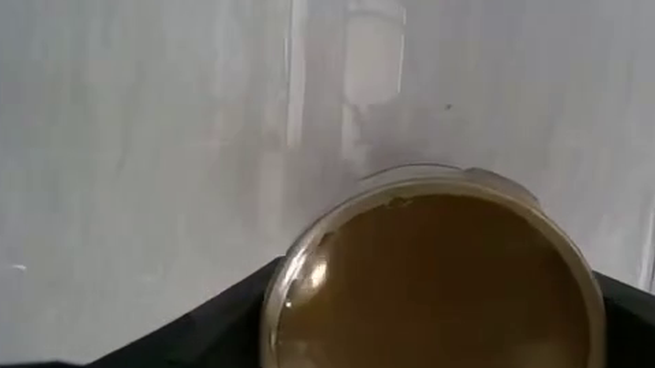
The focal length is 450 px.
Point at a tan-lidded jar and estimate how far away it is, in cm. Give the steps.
Position in the image: (432, 327)
Endpoints: (265, 304), (602, 304)
Apparent size = 602 − 265 = 337 px
True size ≈ 5.8 cm
Distance from the camera = focal length × true size / apparent size = 450 × 5.8 / 337 = 7.7 cm
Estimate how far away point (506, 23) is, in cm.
17.4
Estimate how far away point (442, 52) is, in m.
0.177
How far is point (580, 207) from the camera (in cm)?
18.4
